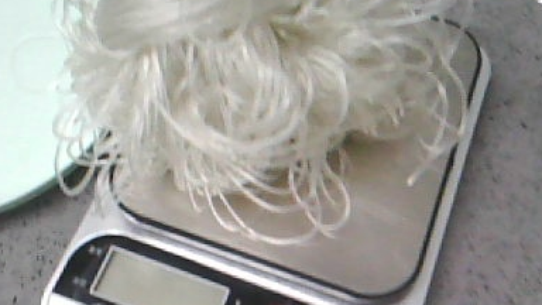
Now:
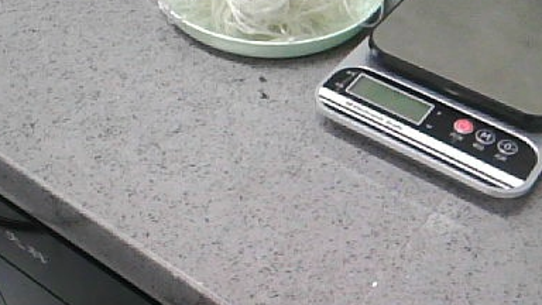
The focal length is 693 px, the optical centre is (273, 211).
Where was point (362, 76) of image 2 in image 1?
[113, 254]
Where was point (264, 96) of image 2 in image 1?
out of view
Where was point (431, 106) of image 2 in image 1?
[224, 292]
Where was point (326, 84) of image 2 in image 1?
[59, 284]
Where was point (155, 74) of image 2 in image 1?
out of view
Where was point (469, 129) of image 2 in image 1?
out of view
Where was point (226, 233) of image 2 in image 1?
out of view
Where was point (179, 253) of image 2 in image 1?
out of view
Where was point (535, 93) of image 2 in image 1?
[373, 246]
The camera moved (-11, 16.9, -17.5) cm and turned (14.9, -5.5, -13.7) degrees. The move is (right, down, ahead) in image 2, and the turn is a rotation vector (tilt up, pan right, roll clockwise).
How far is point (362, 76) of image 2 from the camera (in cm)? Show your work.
In image 1: (113, 254)
Lens distortion: small
With the camera's turn undone = (113, 254) rotated by (-14.9, 5.5, 13.7) degrees = (148, 405)
Disparity in y = 405 - 76 = 329 px
Pixels from centre = 405 - 211 = 194 px
Depth = (focal length * move down - pixels from centre * move ahead) / disparity = (693 * 16.9 - 194 * (-17.5)) / 329 = (11711.7 - (-3395)) / 329 = 15106.7 / 329 = 45.9 cm
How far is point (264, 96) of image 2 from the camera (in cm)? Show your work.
In image 1: out of view, so can't triangulate
Depth: about 47.8 cm
